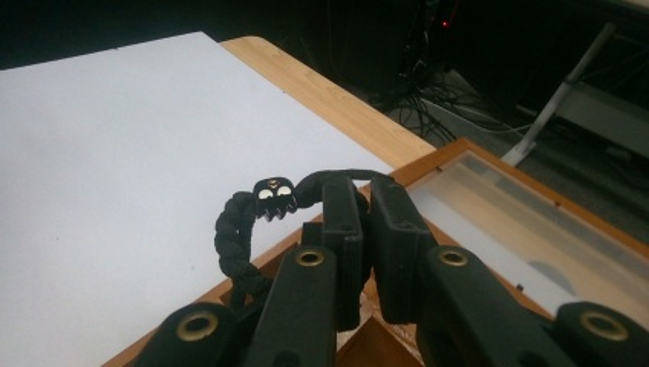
In this picture, how far from the camera is the point at (524,152)?
Approximately 150.2cm.
Which lies at the greater depth: the point at (414,193) or the point at (545,136)?
The point at (545,136).
How far is the point at (118,69) from me, looking through this camera?
Approximately 40.8cm.
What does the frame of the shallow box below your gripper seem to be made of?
Wood
Which is closest to the camera between the point at (577,92) and the small skull-shaped bead at (273,198)?
The small skull-shaped bead at (273,198).
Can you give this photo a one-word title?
Bracelet
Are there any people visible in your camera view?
No, none visible.
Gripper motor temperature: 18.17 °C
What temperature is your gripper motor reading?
My gripper motor is reading 18.17 °C.
